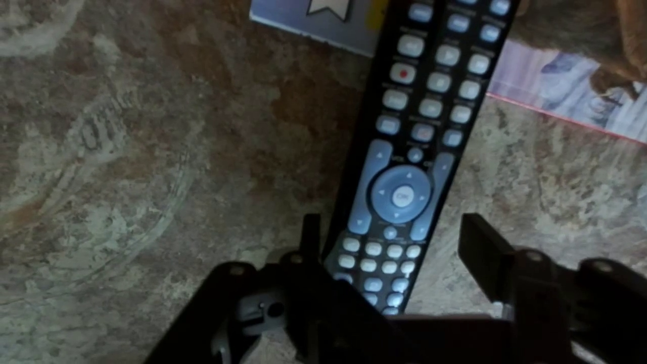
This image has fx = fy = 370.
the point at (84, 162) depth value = 161 mm.
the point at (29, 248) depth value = 174 mm.
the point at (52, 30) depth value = 140 mm.
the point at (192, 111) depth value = 157 mm.
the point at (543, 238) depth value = 203 mm.
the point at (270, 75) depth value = 154 mm.
